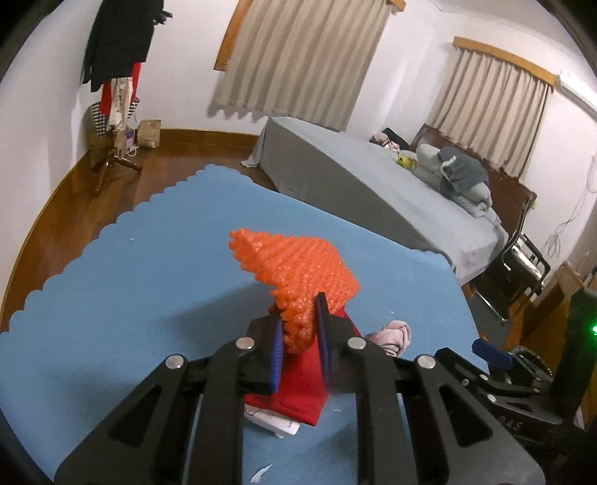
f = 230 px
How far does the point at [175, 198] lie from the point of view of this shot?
33.5 centimeters
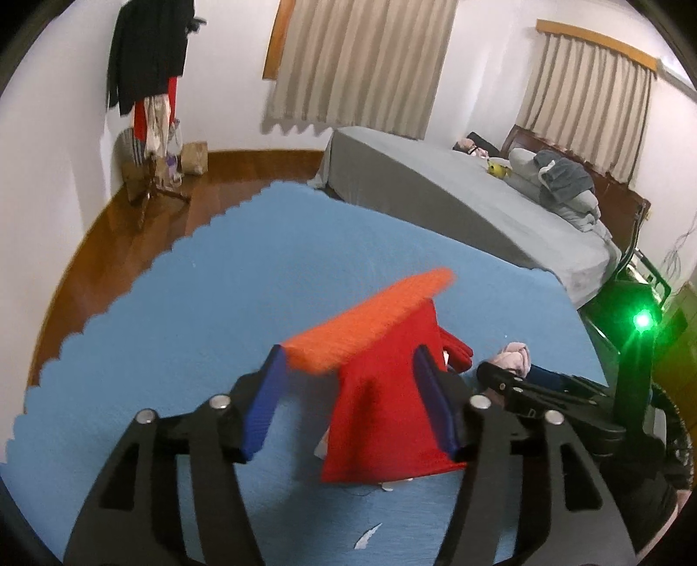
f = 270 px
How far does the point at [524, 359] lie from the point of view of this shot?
19.6 centimeters
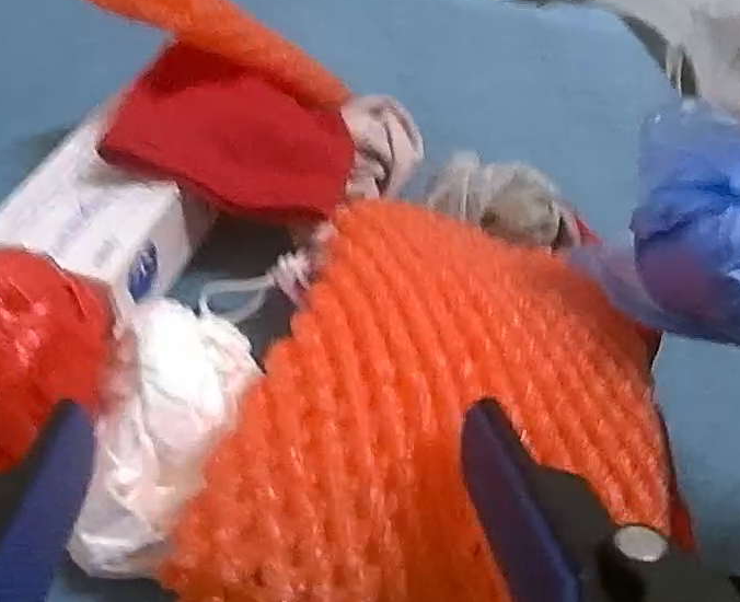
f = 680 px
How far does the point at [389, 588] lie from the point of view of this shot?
11.5 centimeters
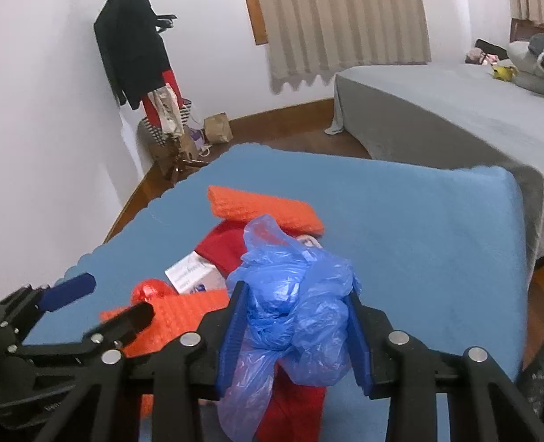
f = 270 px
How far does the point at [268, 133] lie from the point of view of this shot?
236.6 centimeters
